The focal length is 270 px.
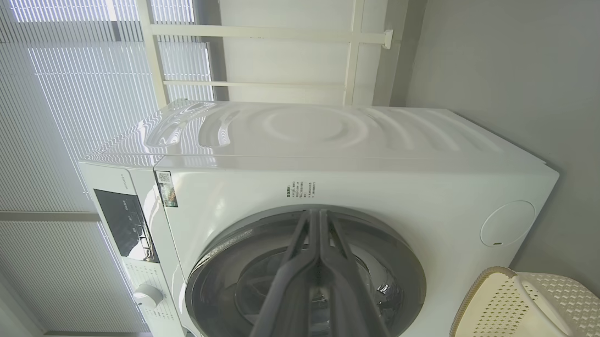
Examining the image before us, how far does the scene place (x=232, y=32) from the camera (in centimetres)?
124.6

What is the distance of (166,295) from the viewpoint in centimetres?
54.4

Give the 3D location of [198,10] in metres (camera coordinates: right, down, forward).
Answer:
(-0.450, -0.698, 1.276)

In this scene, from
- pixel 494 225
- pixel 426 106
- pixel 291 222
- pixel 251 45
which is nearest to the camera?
pixel 291 222

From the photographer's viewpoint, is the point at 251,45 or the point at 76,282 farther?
the point at 76,282

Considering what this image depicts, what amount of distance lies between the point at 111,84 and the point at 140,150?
1.242 metres

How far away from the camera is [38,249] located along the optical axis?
1.847 metres

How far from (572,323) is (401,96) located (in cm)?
100.6

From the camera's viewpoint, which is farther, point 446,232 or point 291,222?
point 446,232

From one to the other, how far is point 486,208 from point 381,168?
218 millimetres

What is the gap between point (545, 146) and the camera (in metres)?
0.504

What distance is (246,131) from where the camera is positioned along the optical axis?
1.922ft

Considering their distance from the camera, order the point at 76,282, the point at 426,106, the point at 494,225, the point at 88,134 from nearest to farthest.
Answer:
the point at 494,225
the point at 426,106
the point at 88,134
the point at 76,282

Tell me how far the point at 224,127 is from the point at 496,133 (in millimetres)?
645

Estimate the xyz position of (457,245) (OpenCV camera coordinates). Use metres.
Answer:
(0.308, 0.151, 0.503)

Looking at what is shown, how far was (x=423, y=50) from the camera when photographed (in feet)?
3.443

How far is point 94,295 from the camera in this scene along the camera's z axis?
6.685 ft

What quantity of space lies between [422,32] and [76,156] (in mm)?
1866

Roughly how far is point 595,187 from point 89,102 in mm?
1947

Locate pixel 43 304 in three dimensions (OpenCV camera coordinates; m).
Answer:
(-2.078, 1.099, 2.079)

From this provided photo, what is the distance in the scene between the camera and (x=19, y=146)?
1553 mm

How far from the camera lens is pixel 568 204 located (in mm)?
444

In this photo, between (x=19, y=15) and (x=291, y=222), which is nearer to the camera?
(x=291, y=222)
